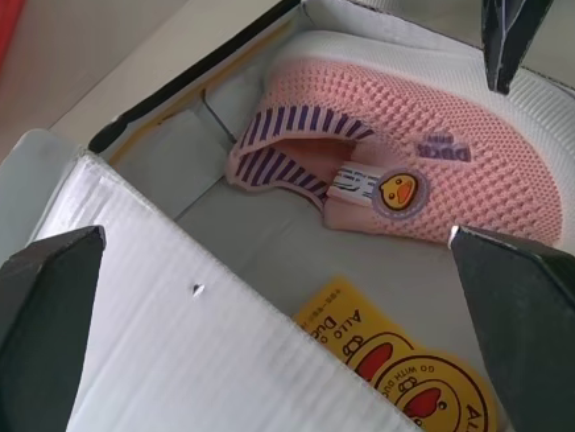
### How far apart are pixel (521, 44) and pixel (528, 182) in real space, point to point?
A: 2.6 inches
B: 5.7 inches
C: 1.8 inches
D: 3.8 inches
A

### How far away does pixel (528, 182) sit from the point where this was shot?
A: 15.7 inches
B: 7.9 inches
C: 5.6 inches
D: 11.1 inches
B

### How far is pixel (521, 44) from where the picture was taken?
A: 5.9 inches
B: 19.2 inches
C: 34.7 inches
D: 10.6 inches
A

